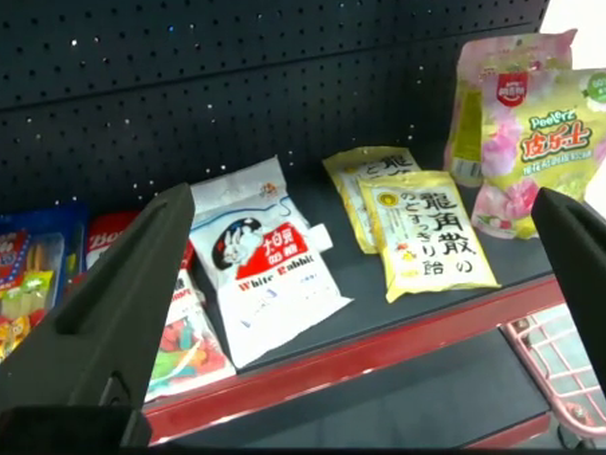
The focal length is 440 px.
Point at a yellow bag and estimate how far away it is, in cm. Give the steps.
Position in the image: (428, 242)
Opposite edges: (376, 245), (468, 223)
Apparent size = √((468 - 376)² + (245 - 223)²) = 95 px
Actual size ≈ 12.2 cm
Depth = focal length · actual size / apparent size = 440 · 12.2 / 95 = 56.5 cm
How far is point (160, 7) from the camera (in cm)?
46.5
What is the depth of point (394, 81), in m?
0.622
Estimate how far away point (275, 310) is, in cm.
46.7
